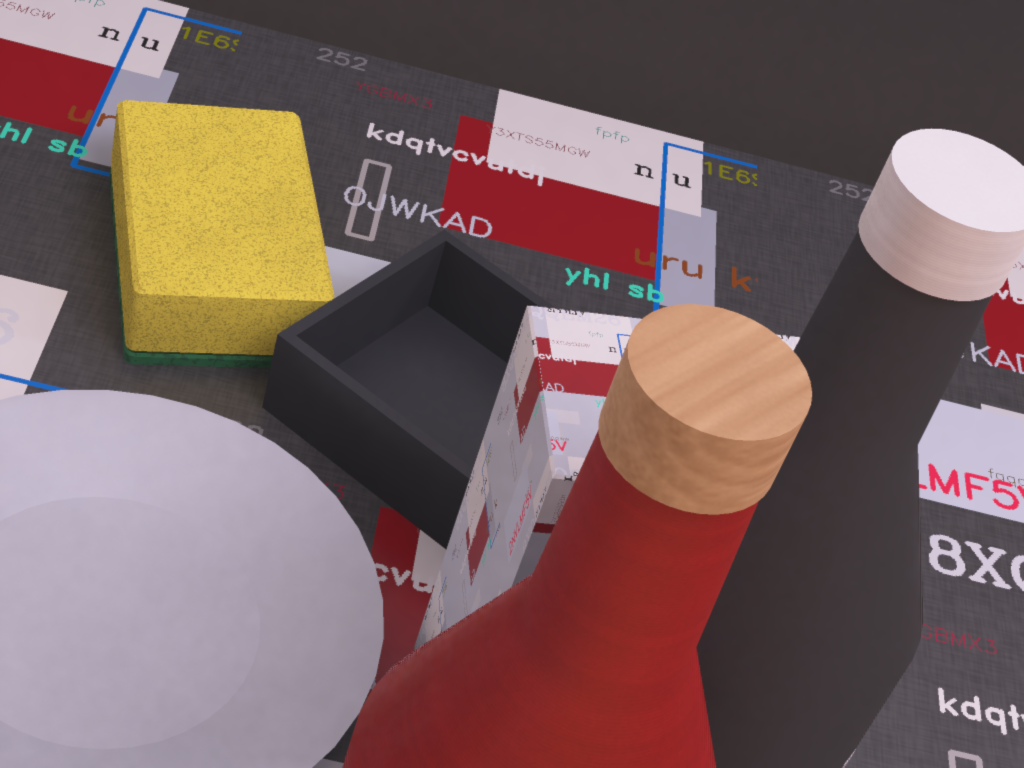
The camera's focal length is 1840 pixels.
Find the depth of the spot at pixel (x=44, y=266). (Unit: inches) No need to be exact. 28 inches
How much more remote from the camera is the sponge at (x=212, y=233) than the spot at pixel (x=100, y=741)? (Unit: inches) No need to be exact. 5 inches
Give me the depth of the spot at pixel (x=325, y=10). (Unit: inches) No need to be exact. 38 inches
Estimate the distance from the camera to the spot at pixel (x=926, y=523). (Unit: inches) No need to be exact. 28 inches
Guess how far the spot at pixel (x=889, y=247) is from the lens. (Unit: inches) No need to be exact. 13 inches
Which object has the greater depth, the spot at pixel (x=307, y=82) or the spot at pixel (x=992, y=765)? the spot at pixel (x=307, y=82)
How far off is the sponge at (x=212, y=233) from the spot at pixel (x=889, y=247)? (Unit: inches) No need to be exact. 15 inches
